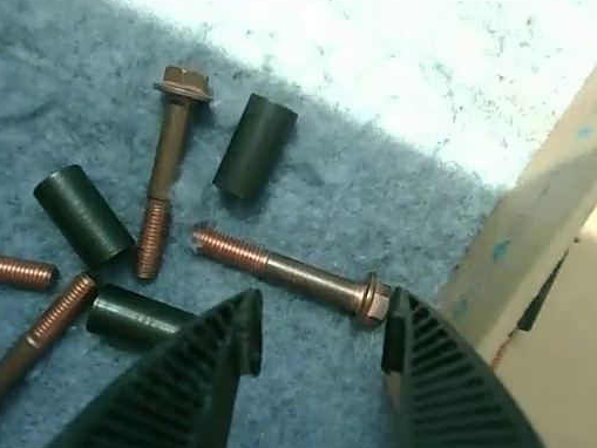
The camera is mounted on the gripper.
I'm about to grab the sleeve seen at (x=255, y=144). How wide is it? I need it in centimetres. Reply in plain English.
The span of the sleeve seen at (x=255, y=144) from edge to edge is 1.7 cm.
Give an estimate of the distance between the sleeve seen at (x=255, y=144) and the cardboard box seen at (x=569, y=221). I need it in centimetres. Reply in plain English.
Straight-line distance, the sleeve seen at (x=255, y=144) to the cardboard box seen at (x=569, y=221): 9.7 cm.
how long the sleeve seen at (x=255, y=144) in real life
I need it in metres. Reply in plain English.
Judging from the image, the sleeve seen at (x=255, y=144) is about 0.034 m long.
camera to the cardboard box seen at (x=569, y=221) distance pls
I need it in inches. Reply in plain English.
The z-distance from the camera to the cardboard box seen at (x=569, y=221) is 5.7 in.
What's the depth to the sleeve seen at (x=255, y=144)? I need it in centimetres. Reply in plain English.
Measured from the camera, the sleeve seen at (x=255, y=144) is 17.7 cm away.
